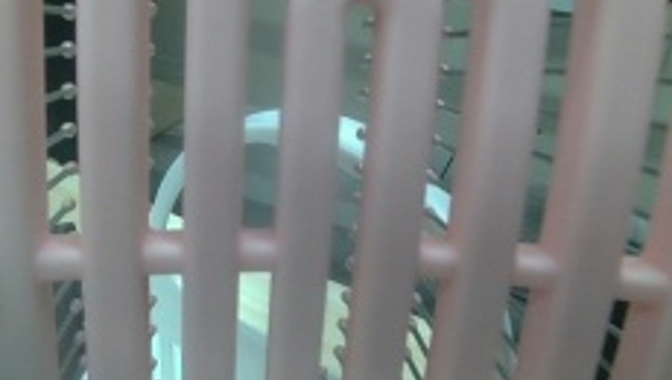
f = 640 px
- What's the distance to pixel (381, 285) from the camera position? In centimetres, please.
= 6.5
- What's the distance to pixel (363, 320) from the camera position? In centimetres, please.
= 6.7
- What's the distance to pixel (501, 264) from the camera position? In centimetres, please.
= 6.6
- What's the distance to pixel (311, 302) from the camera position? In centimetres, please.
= 6.5
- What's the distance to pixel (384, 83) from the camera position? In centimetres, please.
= 6.3
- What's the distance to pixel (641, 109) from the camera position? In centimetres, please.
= 6.4
